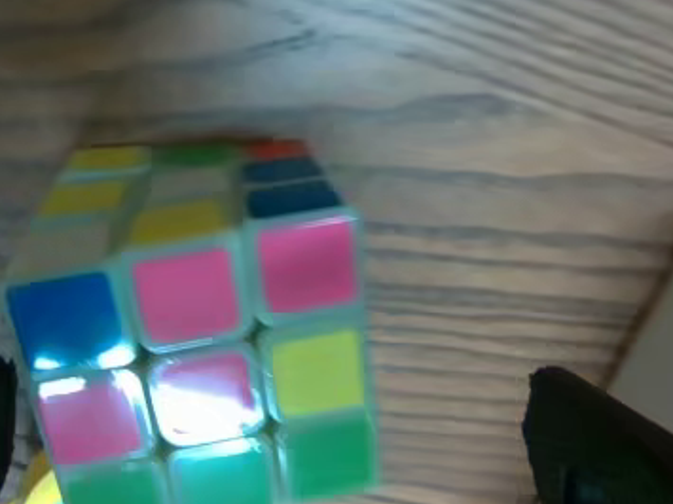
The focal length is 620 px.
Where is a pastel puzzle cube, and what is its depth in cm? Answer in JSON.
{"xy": [186, 290], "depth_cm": 9.8}
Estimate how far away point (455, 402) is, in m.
0.182
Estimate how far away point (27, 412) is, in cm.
16.4
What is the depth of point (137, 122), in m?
0.147
